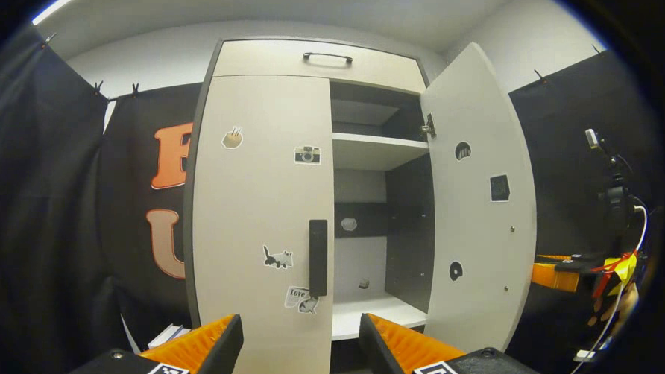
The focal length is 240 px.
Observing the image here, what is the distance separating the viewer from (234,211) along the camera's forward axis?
39.2 centimetres

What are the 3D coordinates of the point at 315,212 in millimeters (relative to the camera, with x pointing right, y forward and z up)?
(-30, 427, -53)

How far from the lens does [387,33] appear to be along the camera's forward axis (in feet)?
6.280

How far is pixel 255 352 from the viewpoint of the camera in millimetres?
350

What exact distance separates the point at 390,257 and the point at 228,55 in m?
0.826

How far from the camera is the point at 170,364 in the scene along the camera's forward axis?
5.7cm

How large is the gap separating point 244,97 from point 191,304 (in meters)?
0.479

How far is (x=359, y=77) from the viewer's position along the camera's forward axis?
20.28 inches

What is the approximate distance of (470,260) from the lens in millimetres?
386

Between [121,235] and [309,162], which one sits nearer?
[309,162]

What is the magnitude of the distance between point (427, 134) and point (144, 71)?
1.680m

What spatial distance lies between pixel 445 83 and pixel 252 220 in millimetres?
527

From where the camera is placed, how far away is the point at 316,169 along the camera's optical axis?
0.441 m

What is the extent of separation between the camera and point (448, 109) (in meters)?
0.457

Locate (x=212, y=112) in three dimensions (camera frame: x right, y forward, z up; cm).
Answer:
(-23.5, 41.6, 17.7)

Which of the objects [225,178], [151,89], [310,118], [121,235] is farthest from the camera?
[151,89]

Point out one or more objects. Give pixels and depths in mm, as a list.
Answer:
- black vertical handle (317, 257): 380 mm
- pale shoe cabinet (275, 58): 482 mm

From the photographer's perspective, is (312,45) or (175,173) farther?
(175,173)
